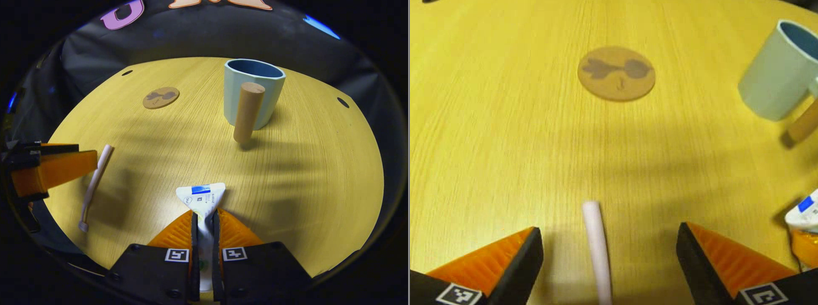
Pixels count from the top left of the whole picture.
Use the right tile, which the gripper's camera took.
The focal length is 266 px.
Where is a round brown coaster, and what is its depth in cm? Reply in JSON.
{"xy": [616, 72], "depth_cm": 28.1}
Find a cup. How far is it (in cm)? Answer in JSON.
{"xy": [785, 70], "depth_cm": 20.6}
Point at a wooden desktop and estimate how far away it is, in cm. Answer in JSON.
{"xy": [454, 124], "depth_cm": 22.7}
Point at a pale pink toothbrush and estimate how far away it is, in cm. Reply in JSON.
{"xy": [602, 284], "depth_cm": 14.9}
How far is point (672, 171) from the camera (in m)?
0.219
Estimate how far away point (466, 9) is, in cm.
35.7
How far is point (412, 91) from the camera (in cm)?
24.6
